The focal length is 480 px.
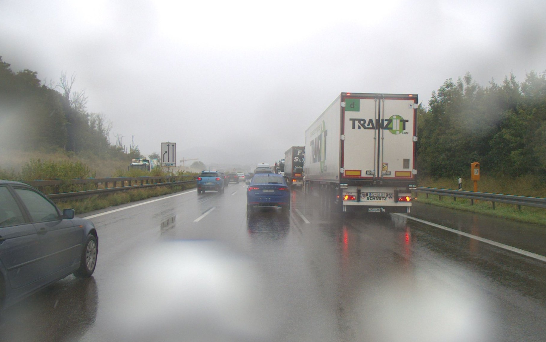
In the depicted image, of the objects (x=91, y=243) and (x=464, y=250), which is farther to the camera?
(x=464, y=250)

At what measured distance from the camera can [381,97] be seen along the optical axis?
15.9 metres

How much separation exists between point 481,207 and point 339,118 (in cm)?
864

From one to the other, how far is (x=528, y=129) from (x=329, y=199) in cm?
1397

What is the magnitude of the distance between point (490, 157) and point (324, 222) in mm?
17518

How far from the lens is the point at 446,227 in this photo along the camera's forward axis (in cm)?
1401

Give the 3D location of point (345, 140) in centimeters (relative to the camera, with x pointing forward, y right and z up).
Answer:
(1594, 239, 96)

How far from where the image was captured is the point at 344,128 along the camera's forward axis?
15.8 meters

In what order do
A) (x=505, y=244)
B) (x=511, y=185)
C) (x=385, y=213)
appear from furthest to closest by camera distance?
(x=385, y=213) > (x=511, y=185) > (x=505, y=244)

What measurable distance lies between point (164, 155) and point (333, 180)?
2634cm

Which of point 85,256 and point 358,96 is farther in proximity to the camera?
point 358,96

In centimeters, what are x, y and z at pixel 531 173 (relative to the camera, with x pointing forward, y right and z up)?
(2494, 1340, -12)

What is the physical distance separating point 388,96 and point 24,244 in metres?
13.0

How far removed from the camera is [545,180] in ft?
75.0

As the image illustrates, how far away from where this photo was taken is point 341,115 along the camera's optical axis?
1598 centimetres

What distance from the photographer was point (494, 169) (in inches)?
1136

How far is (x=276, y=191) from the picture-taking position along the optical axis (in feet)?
60.7

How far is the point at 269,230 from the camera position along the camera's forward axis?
18433mm

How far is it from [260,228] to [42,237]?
13362 mm

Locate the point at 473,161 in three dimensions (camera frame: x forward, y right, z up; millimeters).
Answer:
(29288, 12175, 552)

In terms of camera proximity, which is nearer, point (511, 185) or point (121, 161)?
point (511, 185)

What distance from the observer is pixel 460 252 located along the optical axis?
50.7 ft

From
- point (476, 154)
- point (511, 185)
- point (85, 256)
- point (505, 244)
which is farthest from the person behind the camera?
point (476, 154)
